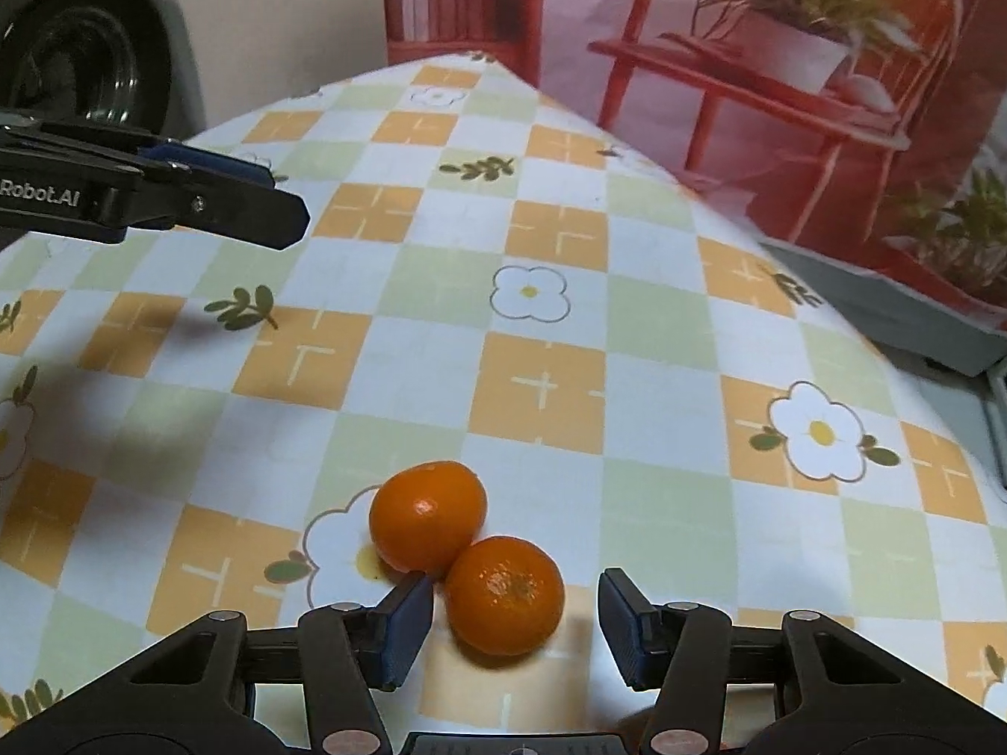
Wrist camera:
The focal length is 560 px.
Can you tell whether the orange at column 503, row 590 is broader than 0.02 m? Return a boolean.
True
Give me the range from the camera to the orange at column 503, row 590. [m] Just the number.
0.163
